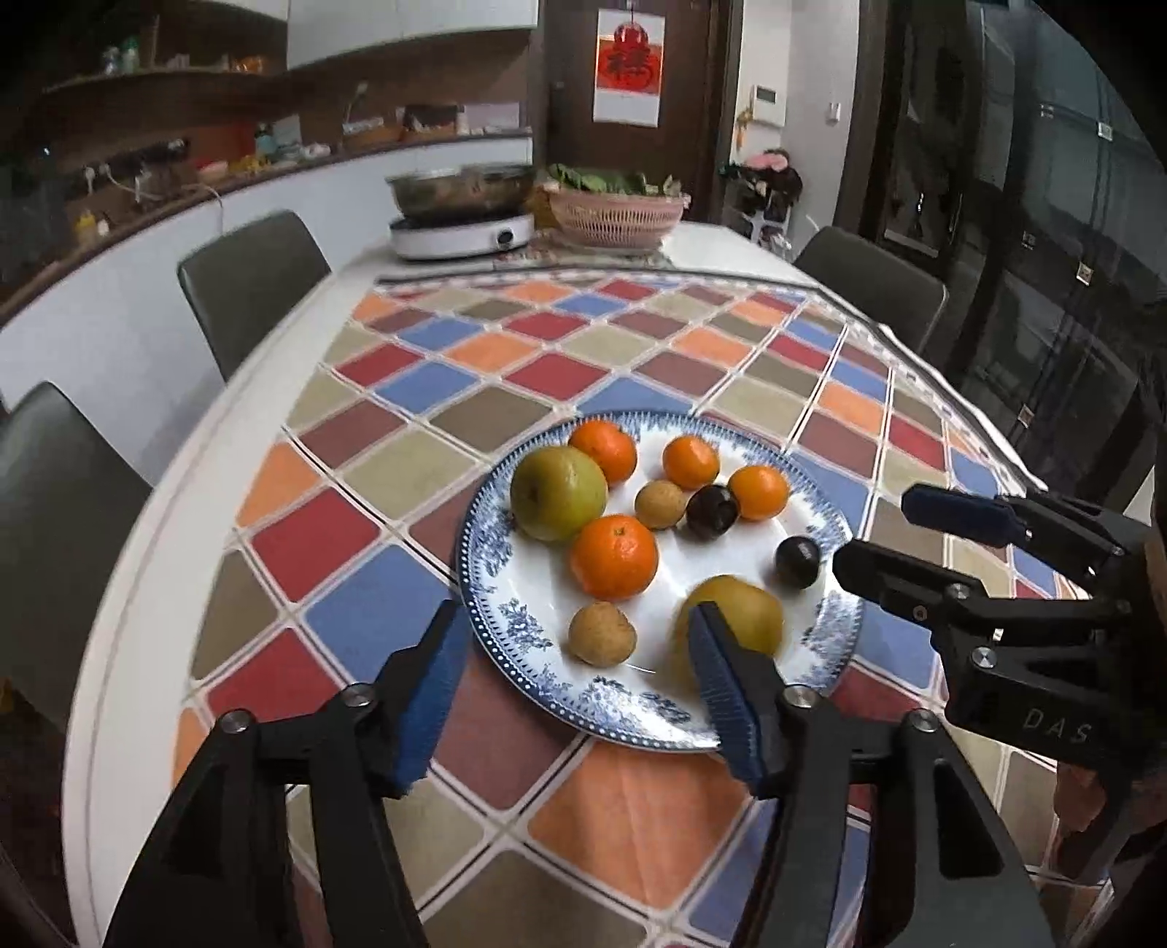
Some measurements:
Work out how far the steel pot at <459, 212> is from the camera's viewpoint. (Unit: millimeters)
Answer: Around 566 mm.
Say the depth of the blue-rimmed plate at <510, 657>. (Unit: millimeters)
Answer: Around 175 mm.
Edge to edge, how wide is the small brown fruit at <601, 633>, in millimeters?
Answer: Around 29 mm.
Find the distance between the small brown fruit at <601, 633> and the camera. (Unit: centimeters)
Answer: Around 17.4 cm.
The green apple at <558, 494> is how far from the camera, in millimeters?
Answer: Around 207 mm.
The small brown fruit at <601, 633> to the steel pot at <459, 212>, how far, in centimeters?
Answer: Around 65.1 cm.
